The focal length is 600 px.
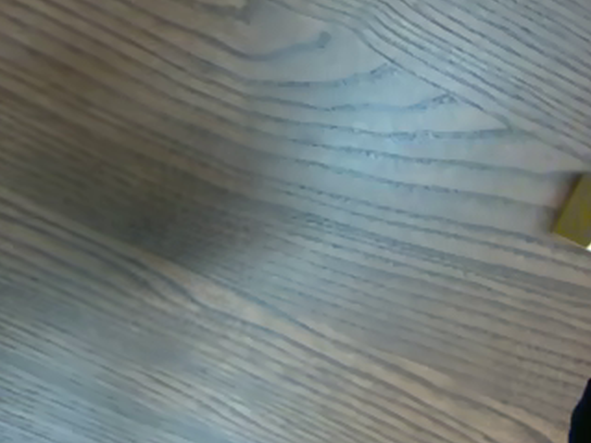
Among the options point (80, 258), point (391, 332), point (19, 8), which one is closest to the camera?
point (19, 8)

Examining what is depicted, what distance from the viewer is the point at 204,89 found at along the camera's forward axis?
257 millimetres

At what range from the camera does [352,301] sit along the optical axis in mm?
287

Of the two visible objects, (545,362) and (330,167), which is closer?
(330,167)

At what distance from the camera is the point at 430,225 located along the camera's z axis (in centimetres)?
28.4

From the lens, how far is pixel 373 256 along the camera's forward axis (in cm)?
28.4

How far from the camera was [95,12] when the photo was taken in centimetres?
24.4

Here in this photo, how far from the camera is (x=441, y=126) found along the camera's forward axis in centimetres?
27.4

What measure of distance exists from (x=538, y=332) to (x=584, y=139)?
0.095 metres

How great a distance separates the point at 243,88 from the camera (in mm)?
259

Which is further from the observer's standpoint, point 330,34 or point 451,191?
point 451,191

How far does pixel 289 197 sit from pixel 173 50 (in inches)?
3.22

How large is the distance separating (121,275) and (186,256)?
3.1cm

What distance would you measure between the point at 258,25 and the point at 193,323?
5.42 inches

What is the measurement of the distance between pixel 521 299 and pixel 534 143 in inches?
2.94

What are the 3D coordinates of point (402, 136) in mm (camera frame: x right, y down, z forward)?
(48, -38, 273)

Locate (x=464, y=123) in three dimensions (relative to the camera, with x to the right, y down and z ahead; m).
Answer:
(0.075, -0.044, 0.275)

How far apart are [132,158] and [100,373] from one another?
0.338ft

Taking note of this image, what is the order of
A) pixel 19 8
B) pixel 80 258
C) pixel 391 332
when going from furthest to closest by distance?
pixel 391 332 > pixel 80 258 > pixel 19 8

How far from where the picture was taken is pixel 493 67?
10.68 inches

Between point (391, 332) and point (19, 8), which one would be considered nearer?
point (19, 8)

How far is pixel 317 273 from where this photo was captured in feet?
0.925

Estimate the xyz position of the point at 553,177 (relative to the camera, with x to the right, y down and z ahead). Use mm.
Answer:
(119, -21, 286)
